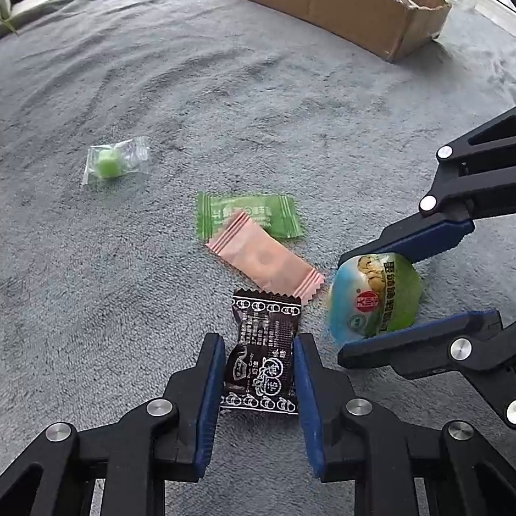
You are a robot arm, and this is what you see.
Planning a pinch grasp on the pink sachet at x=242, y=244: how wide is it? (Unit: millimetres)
Probably around 19mm.
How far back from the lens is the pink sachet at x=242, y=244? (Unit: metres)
Roughly 0.142m.
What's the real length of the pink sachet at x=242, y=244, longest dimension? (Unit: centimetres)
About 4.8cm.
